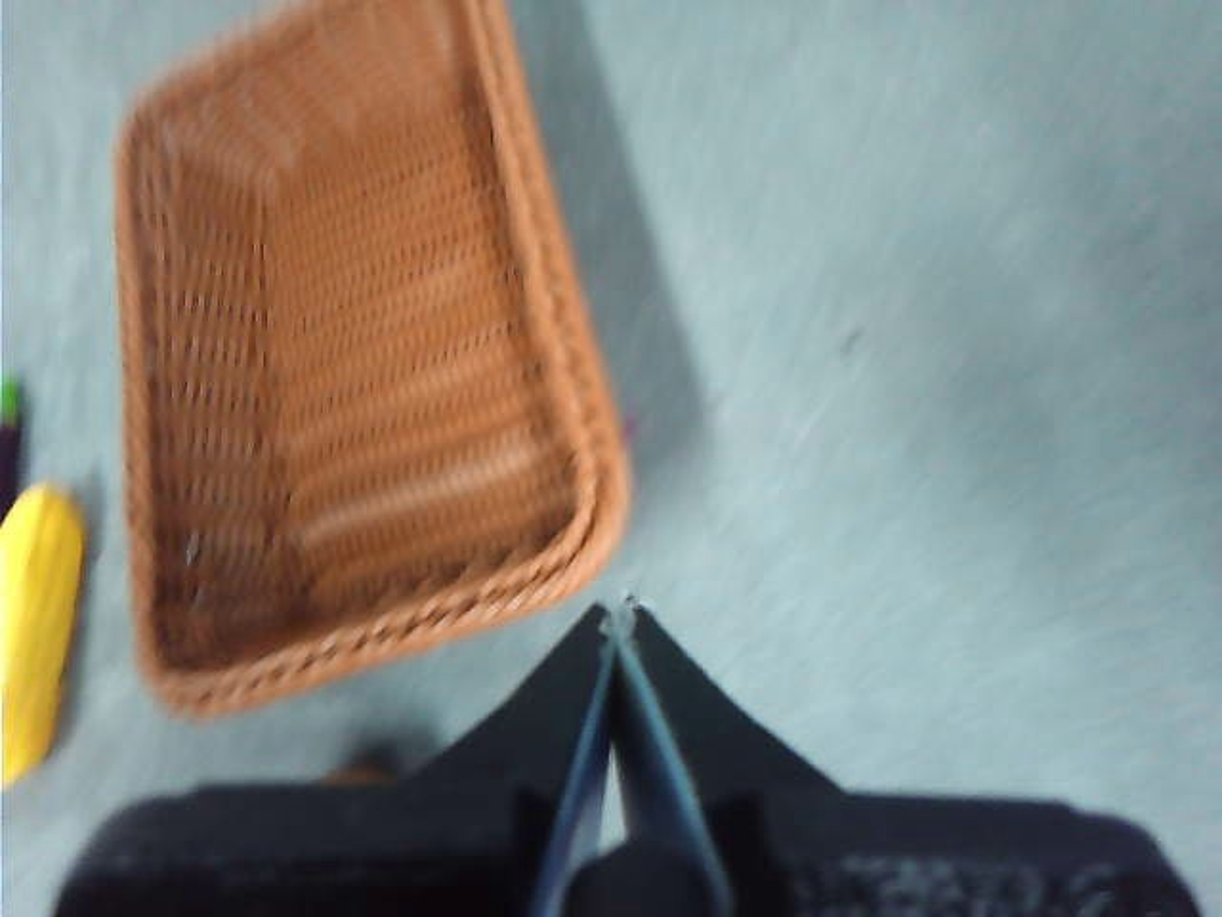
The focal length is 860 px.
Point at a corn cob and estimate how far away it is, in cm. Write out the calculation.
Pixel: (35, 619)
Edge pixels: (42, 482), (42, 761)
Size in pixels = 761 − 482 = 279 px
Real size ≈ 12.5 cm
Distance = focal length × real size ÷ size in pixels = 860 × 12.5 ÷ 279 = 38.5 cm
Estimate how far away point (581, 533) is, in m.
0.27
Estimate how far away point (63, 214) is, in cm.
49.4
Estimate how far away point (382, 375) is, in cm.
37.3
